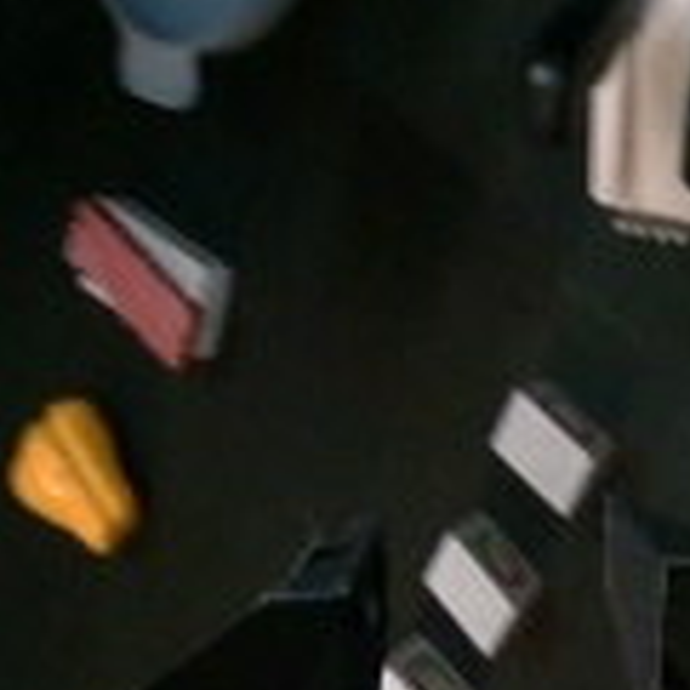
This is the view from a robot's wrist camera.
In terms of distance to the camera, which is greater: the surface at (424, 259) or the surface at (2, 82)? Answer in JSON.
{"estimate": "surface at (2, 82)"}
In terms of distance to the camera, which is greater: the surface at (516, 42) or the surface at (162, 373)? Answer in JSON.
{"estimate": "surface at (162, 373)"}
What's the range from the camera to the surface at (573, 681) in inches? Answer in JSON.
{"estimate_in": 14.1}
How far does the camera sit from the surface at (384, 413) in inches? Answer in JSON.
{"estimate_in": 15.7}
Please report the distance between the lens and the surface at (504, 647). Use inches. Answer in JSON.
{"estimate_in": 14.7}
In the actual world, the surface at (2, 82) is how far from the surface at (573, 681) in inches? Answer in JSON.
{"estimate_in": 14.7}
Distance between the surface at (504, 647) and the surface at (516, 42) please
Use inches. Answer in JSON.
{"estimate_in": 7.4}
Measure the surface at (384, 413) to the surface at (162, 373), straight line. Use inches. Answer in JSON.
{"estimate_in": 5.0}
